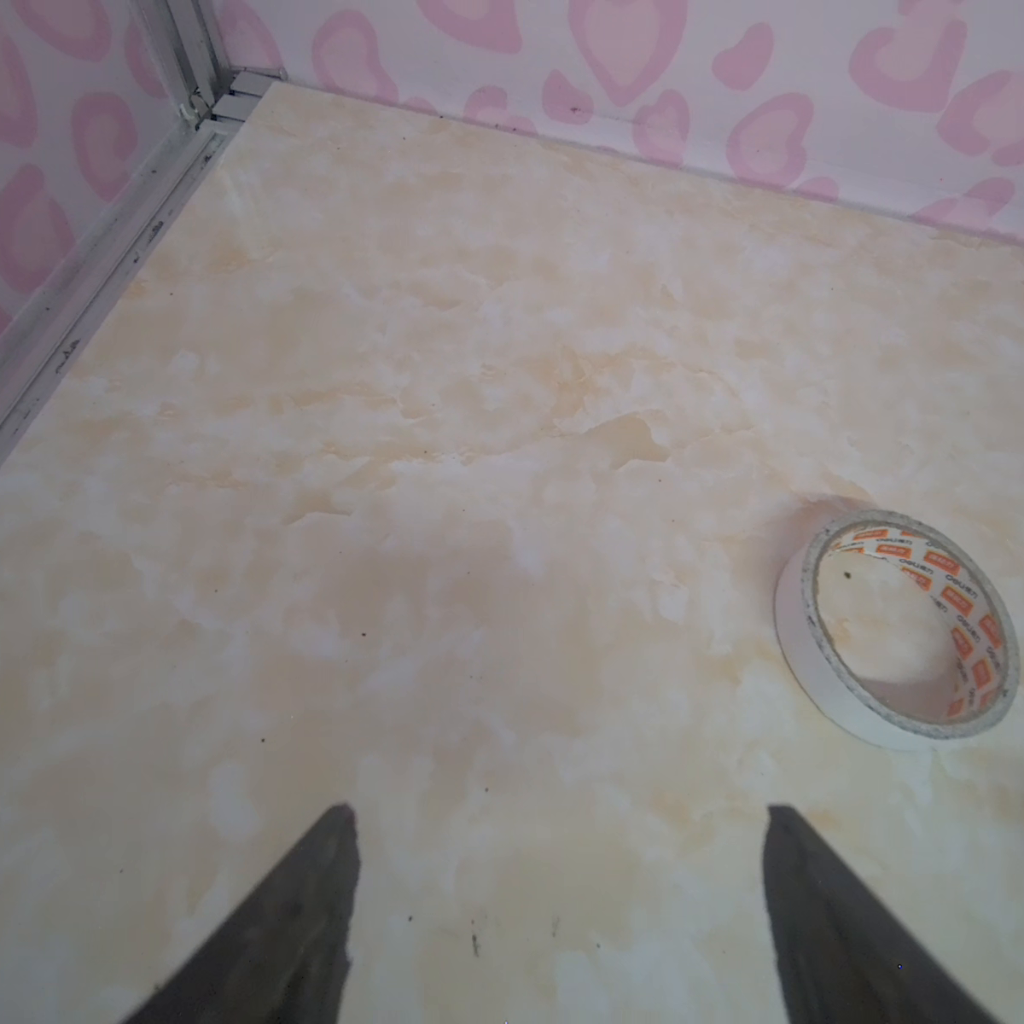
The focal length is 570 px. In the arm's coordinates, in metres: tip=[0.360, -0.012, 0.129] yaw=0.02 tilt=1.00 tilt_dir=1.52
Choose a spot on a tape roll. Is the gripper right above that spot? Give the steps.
Tape roll: at (945, 698)
Spot straight below the gripper: (509, 858)
Error right in the picture ≈ 0.183 m
Error up in the picture ≈ 0.054 m
Picture right, in the arm's axes = (cos(yaw), sin(yaw)) = (cos(0.02), sin(0.02)) = (1.000, 0.020)
Picture up, in the arm's axes = (-sin(yaw), cos(yaw)) = (-0.020, 1.000)
Move = error right * picture right + error up * picture up = 0.183 * (1.000, 0.020) + 0.054 * (-0.020, 1.000) = (0.182, 0.058) m
Goal = tip + move = (0.360, -0.012) + (0.182, 0.058) = (0.542, 0.046) m
Length of the move = sqrt(0.182^2 + 0.058^2) = 0.191 m
Lined up (within 0.02 m)? 0.191 >= 0.02, so no
